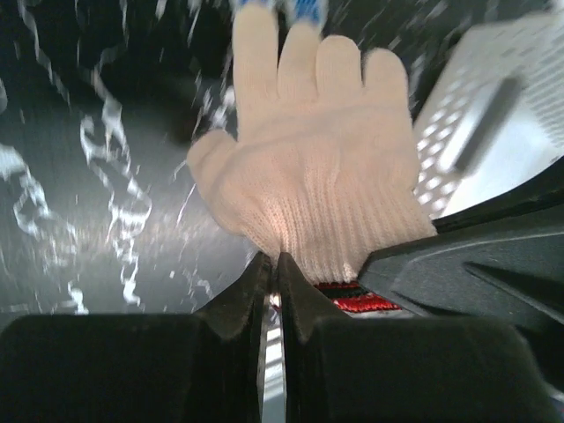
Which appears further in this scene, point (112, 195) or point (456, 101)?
point (456, 101)

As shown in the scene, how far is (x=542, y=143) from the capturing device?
0.46 meters

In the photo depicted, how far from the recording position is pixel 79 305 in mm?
232

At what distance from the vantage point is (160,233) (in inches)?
9.60

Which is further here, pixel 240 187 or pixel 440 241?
pixel 240 187

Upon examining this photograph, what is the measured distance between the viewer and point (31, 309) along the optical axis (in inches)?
8.58

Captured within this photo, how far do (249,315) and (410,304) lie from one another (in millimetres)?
72

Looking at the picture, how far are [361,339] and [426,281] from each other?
0.329 ft

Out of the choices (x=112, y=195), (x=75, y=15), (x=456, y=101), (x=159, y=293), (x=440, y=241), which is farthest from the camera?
(x=456, y=101)

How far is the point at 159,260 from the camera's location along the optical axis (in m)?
0.25

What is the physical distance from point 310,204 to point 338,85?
0.208 feet

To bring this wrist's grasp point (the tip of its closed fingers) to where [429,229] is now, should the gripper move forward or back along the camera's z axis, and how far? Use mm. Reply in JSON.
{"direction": "back", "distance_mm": 19}

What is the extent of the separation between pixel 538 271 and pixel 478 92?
220 millimetres

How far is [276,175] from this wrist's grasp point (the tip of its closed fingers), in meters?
0.04

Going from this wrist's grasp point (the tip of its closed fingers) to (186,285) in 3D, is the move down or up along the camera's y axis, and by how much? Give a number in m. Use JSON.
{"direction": "down", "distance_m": 0.037}

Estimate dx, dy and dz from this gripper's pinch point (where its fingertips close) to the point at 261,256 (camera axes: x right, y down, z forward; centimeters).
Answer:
(-0.5, -0.2, -1.7)

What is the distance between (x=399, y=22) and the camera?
0.921 feet

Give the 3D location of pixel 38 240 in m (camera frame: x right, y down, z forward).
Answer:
(-0.143, 0.015, 0.206)

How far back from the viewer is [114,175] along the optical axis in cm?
21.4

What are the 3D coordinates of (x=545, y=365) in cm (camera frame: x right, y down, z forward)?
(9.6, 5.3, 12.1)

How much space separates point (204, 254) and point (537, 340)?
20.8cm

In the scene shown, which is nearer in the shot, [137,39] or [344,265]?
[344,265]

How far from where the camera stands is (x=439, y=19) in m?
0.30

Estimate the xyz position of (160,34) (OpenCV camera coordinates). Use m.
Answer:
(-0.067, -0.105, 0.199)

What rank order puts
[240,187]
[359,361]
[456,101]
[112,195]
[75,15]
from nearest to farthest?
[359,361] < [240,187] < [75,15] < [112,195] < [456,101]

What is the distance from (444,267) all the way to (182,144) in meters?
0.17

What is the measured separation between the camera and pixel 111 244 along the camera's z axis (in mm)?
229
